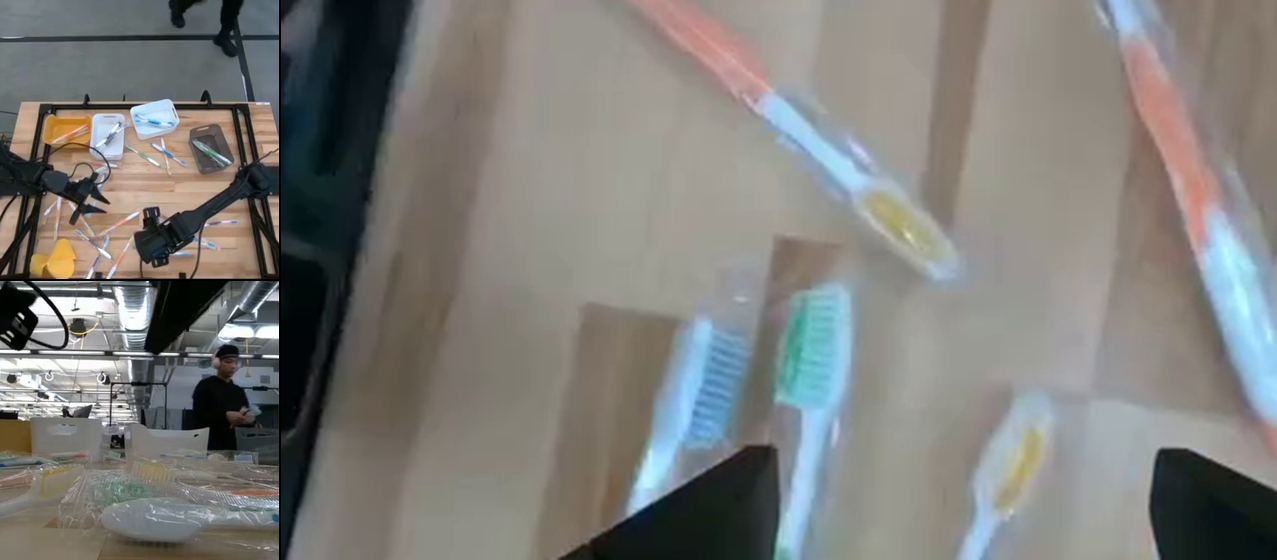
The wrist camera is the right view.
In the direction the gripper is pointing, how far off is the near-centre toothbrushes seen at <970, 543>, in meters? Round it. 0.08 m ahead.
